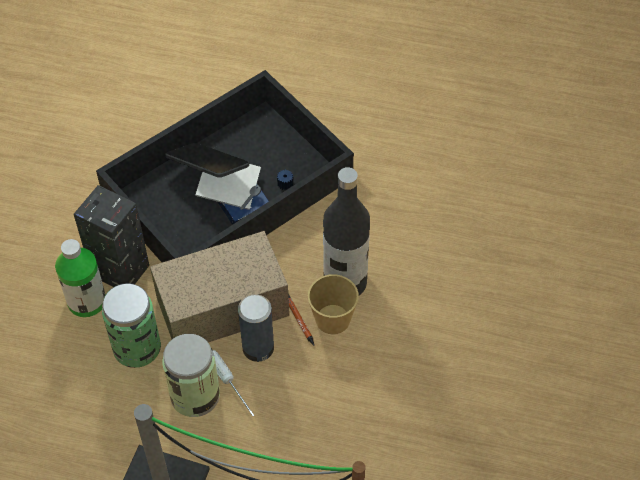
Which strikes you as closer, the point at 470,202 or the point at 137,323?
the point at 137,323

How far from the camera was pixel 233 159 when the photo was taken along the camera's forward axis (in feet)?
7.10

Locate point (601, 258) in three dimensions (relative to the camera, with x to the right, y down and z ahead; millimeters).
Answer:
(495, 33, 2142)

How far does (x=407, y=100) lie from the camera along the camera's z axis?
92.63 inches

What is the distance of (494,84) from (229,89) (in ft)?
1.70

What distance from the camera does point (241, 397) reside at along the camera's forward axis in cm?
197.7

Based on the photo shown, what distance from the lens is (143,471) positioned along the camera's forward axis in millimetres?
1900

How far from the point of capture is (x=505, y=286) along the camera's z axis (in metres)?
2.11

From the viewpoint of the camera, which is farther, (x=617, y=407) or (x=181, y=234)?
(x=181, y=234)

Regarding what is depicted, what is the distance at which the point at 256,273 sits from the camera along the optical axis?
6.589ft

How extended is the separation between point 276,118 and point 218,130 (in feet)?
0.37

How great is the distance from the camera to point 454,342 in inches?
80.58

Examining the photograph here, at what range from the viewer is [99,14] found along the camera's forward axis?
2.49 meters

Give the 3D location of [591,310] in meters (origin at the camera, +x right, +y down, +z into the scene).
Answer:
(0.464, 0.120, 2.081)

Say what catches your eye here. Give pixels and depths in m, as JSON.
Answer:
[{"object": "screwdriver", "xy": [226, 375], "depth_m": 1.990}]

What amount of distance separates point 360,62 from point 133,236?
2.119 ft

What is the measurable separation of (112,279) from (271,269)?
0.29m

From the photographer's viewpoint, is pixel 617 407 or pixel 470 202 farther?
pixel 470 202
